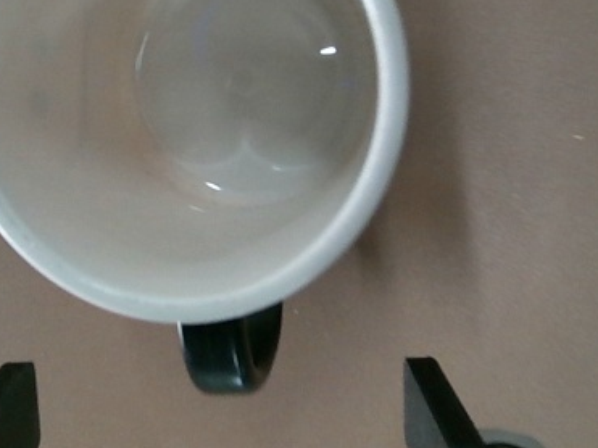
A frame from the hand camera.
Looking down the gripper's axis, the fingertips are behind the cup @ 174,49 by 5.7 cm.
From the hand's current position, the cup @ 174,49 is to the left.
In end-effector coordinates, the vertical delta from the gripper's pointing axis to the cup @ 174,49 is 8.5 cm up.
